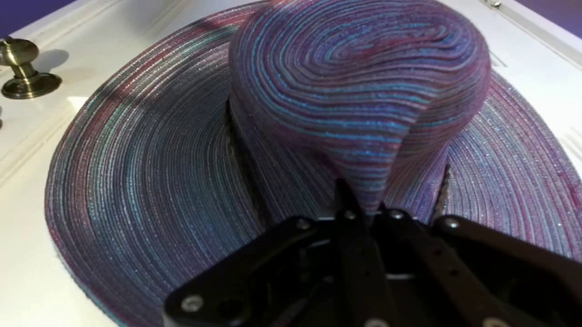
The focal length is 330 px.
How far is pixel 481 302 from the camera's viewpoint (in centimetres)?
7.5

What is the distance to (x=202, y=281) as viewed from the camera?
0.305 feet

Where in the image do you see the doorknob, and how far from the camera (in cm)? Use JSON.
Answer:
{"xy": [19, 52], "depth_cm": 42.3}

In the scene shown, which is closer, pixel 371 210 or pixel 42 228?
pixel 371 210

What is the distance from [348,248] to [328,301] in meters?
0.018

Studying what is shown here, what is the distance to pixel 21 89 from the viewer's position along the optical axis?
445mm

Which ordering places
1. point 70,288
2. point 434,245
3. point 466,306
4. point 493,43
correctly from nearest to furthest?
1. point 466,306
2. point 434,245
3. point 70,288
4. point 493,43

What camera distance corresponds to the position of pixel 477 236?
11.2cm

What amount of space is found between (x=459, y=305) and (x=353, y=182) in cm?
6.9

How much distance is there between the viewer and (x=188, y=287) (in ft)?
0.298

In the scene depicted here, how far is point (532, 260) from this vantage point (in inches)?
3.90

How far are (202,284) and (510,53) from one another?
2.218 feet

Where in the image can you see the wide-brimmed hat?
(313, 118)

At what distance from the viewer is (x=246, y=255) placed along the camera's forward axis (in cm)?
10.4

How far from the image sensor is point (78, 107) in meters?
0.449

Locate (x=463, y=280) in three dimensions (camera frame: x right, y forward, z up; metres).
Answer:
(0.043, 0.085, -0.029)

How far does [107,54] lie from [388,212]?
587 mm

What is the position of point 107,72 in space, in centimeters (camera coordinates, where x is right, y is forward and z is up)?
(-27.9, 50.6, 14.0)

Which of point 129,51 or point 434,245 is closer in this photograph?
point 434,245
